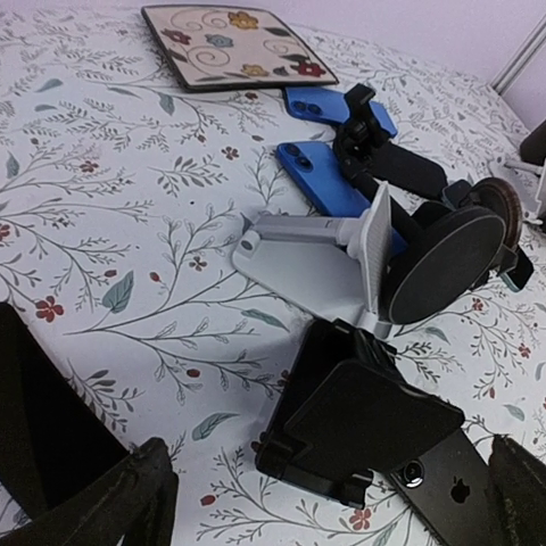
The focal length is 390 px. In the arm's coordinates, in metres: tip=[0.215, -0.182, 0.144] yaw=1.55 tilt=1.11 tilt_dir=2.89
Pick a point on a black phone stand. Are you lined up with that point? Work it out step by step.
Black phone stand: at (356, 414)
Where the gripper would land if it went straight down: (231, 482)
Gap right in the image ~ 0.041 m
Gap up in the image ~ 0.031 m
Image right, in the arm's axes = (cos(yaw), sin(yaw)) = (cos(1.55), sin(1.55)) = (0.021, 1.000)
Image up, in the arm's axes = (-sin(yaw), cos(yaw)) = (-1.000, 0.021)
Move = gap right * image right + gap up * image up = 0.041 * (0.021, 1.000) + 0.031 * (-1.000, 0.021) = (-0.030, 0.042) m
New position = tip + move = (0.215, -0.182) + (-0.030, 0.042) = (0.185, -0.140) m
Distance to move = sqrt((-0.030)**2 + 0.042**2) = 0.052 m
Lined up (within 0.02 m)? 0.052 >= 0.02, so no
